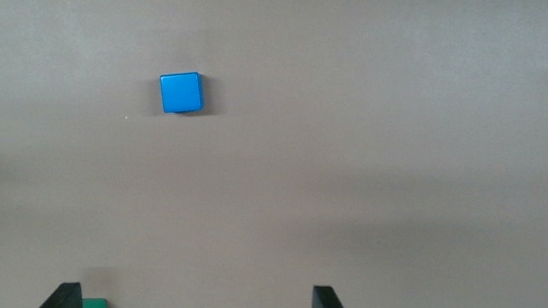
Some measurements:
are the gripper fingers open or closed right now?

open, fingers wide apart

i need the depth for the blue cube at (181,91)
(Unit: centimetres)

Along the camera's viewing axis, the blue cube at (181,91) is 51.1 cm out.

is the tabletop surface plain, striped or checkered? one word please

plain

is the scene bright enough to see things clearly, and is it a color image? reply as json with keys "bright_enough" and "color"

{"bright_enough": true, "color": true}

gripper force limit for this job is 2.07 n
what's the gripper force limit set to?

the gripper force limit is 2.07 n.

